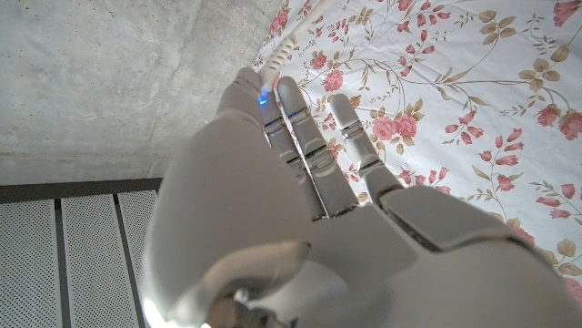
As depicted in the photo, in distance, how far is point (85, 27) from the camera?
25.02 inches

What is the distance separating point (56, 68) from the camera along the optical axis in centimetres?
66.9

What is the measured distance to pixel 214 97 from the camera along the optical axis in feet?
3.47

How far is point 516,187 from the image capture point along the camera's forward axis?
0.36 metres

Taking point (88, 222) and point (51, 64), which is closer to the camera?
point (51, 64)

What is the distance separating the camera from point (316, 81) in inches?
25.72

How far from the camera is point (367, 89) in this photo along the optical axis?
21.48 inches

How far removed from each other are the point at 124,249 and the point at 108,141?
45.8cm

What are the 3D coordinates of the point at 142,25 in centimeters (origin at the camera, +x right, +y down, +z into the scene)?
(-49.8, -45.4, 70.0)

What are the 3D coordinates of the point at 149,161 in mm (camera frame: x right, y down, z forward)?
(-767, -38, 1135)

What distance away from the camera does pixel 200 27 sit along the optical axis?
794mm

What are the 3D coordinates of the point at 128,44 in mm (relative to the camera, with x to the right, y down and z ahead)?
(-558, -405, 716)

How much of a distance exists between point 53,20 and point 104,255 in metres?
0.80

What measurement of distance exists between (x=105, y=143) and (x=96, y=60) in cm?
36.4

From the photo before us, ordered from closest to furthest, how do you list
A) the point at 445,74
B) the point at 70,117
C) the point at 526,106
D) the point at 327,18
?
the point at 526,106
the point at 445,74
the point at 327,18
the point at 70,117

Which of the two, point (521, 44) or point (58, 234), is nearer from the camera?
point (521, 44)

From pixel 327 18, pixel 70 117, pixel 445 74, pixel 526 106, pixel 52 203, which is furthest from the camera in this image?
pixel 52 203

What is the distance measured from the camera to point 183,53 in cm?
82.7

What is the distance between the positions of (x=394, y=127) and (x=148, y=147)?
113.7 centimetres

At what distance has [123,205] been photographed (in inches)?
41.19

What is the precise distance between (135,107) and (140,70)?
0.16 m

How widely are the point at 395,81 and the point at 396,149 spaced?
0.16 metres

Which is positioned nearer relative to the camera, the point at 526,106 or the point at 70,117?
the point at 526,106
